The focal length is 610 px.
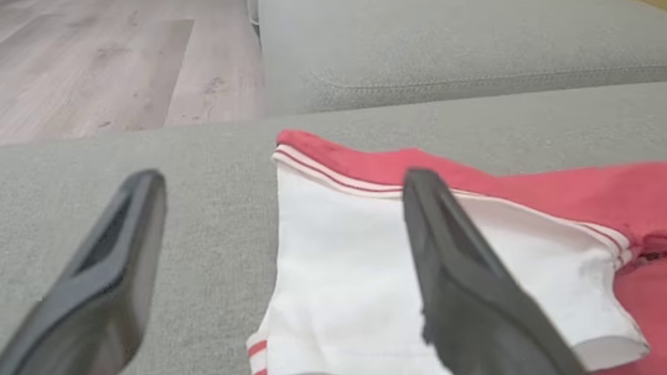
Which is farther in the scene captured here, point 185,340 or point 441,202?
point 185,340

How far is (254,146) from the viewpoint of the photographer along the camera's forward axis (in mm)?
417

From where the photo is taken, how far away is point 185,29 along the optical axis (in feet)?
7.228

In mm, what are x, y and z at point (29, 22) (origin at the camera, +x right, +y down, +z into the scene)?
(-1279, -692, 2397)

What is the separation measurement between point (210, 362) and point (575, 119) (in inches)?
12.41

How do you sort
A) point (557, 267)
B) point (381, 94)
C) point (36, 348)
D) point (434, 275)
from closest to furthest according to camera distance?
1. point (36, 348)
2. point (434, 275)
3. point (557, 267)
4. point (381, 94)

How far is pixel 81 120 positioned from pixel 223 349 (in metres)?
1.335

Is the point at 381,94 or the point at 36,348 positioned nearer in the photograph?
the point at 36,348

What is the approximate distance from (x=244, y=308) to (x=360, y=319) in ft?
0.192

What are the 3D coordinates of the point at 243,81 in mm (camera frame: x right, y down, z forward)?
(-253, -300, 1671)

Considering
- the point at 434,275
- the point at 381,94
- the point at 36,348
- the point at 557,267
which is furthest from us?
the point at 381,94

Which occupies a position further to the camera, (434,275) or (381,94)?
(381,94)

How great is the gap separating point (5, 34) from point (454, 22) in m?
2.080

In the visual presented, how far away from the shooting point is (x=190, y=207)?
1.126ft

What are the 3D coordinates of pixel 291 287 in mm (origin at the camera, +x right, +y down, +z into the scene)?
(-18, 41, 253)

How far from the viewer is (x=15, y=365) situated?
0.064 meters

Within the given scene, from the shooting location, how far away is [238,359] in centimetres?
24.5

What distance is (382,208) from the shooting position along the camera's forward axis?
10.86 inches

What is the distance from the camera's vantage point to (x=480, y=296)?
8.0 centimetres

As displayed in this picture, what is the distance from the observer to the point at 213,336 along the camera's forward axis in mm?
256

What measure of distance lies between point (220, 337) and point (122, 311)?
184mm

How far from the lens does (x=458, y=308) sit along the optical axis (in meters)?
0.084

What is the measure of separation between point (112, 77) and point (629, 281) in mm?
1690
